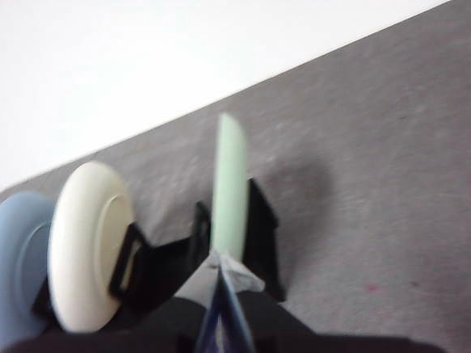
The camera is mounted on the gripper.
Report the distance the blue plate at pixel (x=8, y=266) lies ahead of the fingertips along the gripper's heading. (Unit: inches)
about 9.0 inches
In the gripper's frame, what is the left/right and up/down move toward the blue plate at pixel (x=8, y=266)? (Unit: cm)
left 23.1 centimeters; down 14.7 centimeters
